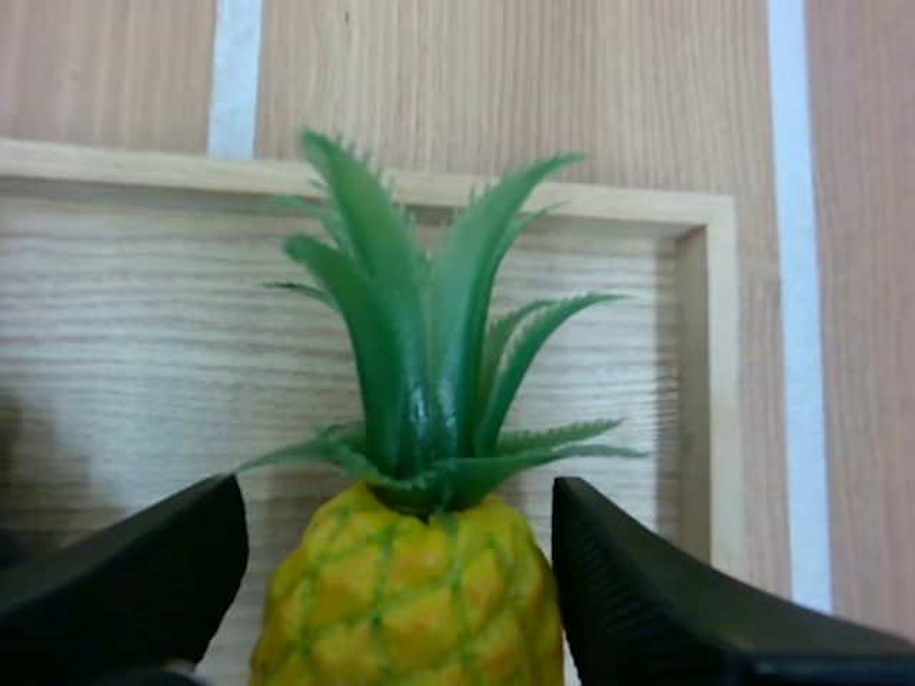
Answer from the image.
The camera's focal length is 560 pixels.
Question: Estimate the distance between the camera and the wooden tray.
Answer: 13.5 centimetres

